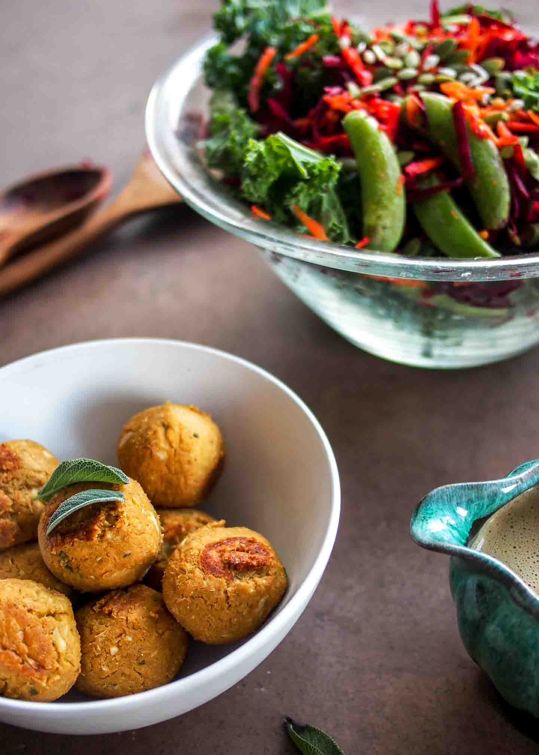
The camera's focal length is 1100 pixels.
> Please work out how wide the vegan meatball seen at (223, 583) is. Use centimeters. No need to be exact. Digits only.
4
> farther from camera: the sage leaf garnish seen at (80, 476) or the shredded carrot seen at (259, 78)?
shredded carrot
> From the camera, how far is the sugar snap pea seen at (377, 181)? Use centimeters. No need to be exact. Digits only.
47
